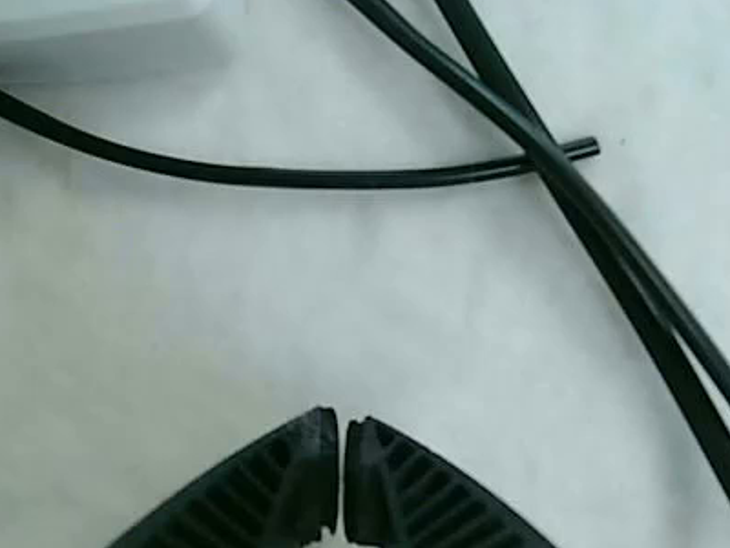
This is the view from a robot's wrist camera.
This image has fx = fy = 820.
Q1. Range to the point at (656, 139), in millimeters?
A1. 141

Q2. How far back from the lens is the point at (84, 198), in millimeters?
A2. 145

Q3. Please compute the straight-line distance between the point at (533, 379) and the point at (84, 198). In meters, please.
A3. 0.082

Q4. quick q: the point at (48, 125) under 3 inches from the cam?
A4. Nope.

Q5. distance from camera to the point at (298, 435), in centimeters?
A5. 12.1

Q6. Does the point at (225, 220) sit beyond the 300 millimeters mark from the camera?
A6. Nope.

